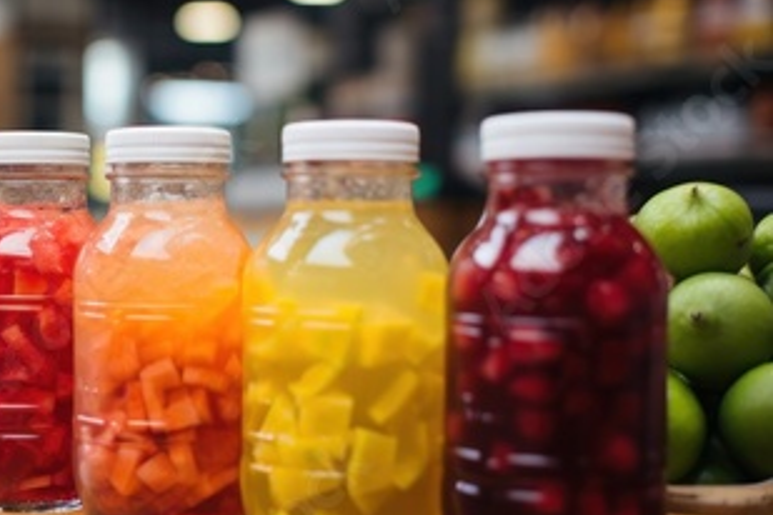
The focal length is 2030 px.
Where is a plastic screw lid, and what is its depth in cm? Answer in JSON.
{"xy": [559, 136], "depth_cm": 63.8}
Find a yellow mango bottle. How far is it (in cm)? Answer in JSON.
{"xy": [346, 351], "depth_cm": 66.9}
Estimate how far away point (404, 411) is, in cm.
67.0
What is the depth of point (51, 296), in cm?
76.5
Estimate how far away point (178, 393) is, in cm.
71.6
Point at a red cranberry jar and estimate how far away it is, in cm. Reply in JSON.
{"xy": [556, 363], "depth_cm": 62.9}
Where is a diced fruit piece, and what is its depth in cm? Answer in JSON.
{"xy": [371, 468], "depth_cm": 66.9}
